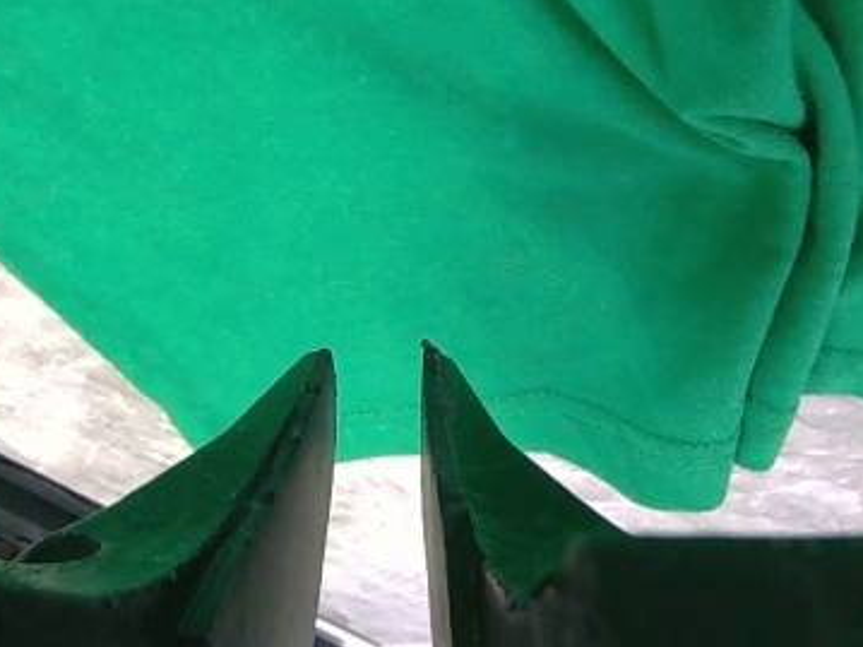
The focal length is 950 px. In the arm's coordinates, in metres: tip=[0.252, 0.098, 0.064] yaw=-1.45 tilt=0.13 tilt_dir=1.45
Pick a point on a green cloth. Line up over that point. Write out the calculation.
Green cloth: at (669, 51)
Going straight down, the gripper lands at: (418, 149)
Offset right in the image ≈ 0.042 m
Offset up in the image ≈ 0.030 m
Image right, in the arm's axes = (cos(yaw), sin(yaw)) = (cos(-1.45), sin(-1.45)) = (0.121, -0.993)
Image up, in the arm's axes = (-sin(yaw), cos(yaw)) = (0.993, 0.121)
Move = offset right * image right + offset up * image up = 0.042 * (0.121, -0.993) + 0.030 * (0.993, 0.121) = (0.035, -0.038) m
Goal = tip + move = (0.252, 0.098) + (0.035, -0.038) = (0.287, 0.060) m
Length of the move = sqrt(0.035^2 + (-0.038)^2) = 0.052 m
Lined up before the move (within 0.02 m)? 0.052 >= 0.02, so no
